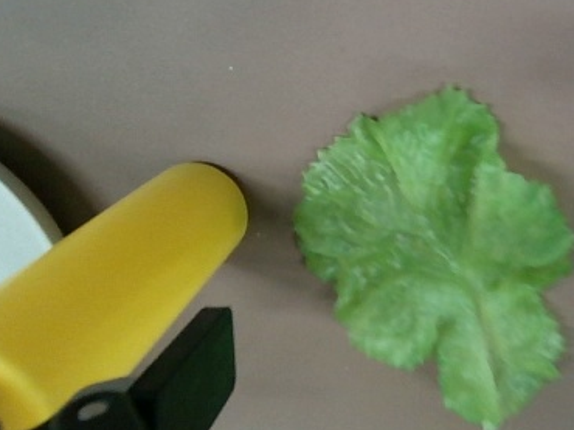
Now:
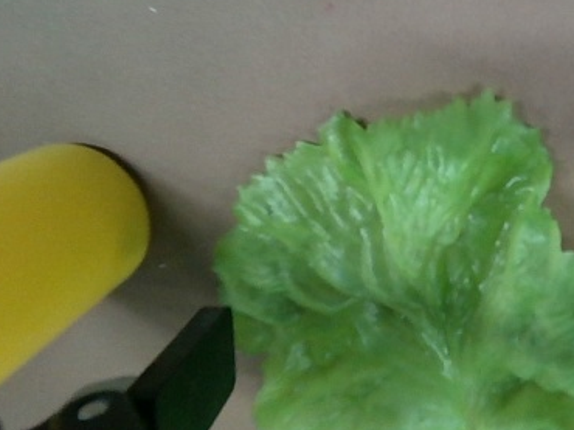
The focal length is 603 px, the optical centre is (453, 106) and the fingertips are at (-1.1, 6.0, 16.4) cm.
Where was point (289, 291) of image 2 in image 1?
[345, 233]
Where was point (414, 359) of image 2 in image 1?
[431, 264]
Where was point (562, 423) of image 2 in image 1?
[533, 289]
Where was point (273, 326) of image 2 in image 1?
[338, 259]
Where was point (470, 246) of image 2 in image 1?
[455, 184]
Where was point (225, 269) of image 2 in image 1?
[302, 226]
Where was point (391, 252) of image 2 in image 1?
[405, 195]
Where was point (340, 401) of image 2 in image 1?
[389, 297]
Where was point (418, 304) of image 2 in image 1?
[427, 227]
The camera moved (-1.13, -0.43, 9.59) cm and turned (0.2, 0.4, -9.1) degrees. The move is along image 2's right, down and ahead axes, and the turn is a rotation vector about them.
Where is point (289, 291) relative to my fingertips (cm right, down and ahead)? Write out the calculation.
Match in image 1: (345, 233)
Lens distortion: small
With the camera's turn undone = (345, 233) rotated by (-0.2, -0.4, 9.1) degrees = (322, 216)
Parallax in y = 216 - 291 = -75 px
Pixels from centre = 216 - 106 = 110 px
Depth = (focal length * move down - pixels from centre * move ahead) / parallax = (603 * (-0.43) - 110 * 9.59) / (-75) = (-259.29 - 1054.9) / (-75) = -1314.19 / (-75) = 17.5 cm
Right of the camera = (x - centre x) * depth / focal length = (289 - 453) * 17.5 / 603 = -4.8 cm
Down from the camera = (y - centre y) * depth / focal length = (291 - 106) * 17.5 / 603 = 5.4 cm
From the fingertips = (right, down, depth) - fingertips = (-4.8, 5.4, 17.5) - (-1.1, 6.0, 16.4) = (-3.7, -0.6, 1.1) cm
Between the fingers? maybe
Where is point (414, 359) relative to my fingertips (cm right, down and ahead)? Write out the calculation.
Match in image 1: (431, 264)
Lens distortion: small
With the camera's turn undone = (431, 264) rotated by (-0.2, -0.4, 9.1) degrees = (402, 260)
Parallax in y = 260 - 359 = -99 px
Pixels from centre = 260 - 106 = 154 px
Depth = (focal length * move down - pixels from centre * move ahead) / parallax = (603 * (-0.43) - 154 * 9.59) / (-99) = (-259.29 - 1476.86) / (-99) = -1736.15 / (-99) = 17.5 cm
Right of the camera = (x - centre x) * depth / focal length = (414 - 453) * 17.5 / 603 = -1.1 cm
Down from the camera = (y - centre y) * depth / focal length = (359 - 106) * 17.5 / 603 = 7.3 cm
From the fingertips = (right, down, depth) - fingertips = (-1.1, 7.3, 17.5) - (-1.1, 6.0, 16.4) = (0.0, 1.3, 1.1) cm
Between the fingers? maybe
